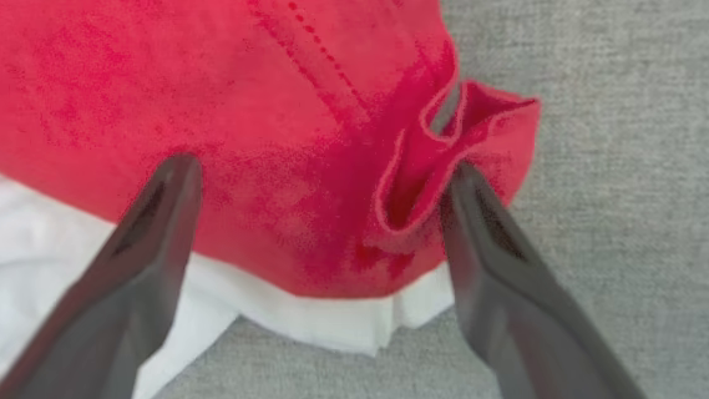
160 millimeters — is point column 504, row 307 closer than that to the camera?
yes
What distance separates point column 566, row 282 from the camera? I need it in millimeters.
about 138 millimeters
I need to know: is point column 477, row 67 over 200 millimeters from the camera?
no
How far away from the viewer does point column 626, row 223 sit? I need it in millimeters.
about 131 millimeters
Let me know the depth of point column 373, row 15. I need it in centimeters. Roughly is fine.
about 11 centimeters
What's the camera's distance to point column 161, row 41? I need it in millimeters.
about 106 millimeters
